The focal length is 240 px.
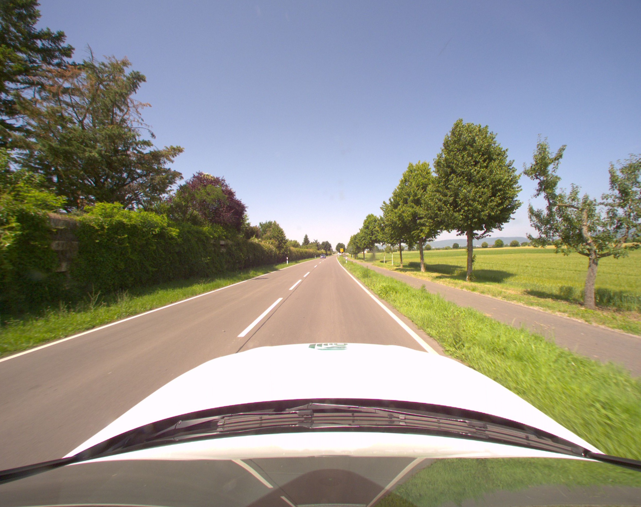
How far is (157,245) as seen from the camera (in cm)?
1046

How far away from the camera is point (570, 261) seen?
29557mm

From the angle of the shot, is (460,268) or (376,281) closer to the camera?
(376,281)

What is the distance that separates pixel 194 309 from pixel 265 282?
6.84 metres

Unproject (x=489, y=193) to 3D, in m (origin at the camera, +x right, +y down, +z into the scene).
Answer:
(9.59, -3.34, 13.96)

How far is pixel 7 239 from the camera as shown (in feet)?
18.2

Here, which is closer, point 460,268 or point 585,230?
point 585,230

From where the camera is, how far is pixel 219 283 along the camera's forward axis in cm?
1194

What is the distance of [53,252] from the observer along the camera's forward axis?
659cm

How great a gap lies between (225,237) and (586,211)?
20436 millimetres

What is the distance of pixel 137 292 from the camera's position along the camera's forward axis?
8792mm

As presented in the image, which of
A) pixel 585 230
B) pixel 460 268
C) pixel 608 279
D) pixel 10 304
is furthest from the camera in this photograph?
pixel 460 268

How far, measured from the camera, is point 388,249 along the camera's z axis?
47.9m

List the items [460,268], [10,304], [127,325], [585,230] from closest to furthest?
[127,325]
[10,304]
[585,230]
[460,268]

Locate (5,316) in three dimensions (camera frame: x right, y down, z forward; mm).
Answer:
(-7263, 1434, 5451)

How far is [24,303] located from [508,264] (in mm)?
36506

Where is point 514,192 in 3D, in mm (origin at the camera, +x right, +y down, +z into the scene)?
(11481, -3565, 14559)

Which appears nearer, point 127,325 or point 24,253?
point 127,325

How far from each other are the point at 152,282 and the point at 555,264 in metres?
36.5

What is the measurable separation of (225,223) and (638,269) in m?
33.7

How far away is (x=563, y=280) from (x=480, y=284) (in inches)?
171

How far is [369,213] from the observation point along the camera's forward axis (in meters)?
56.3

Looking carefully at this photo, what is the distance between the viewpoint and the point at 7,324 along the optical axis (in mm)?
5128
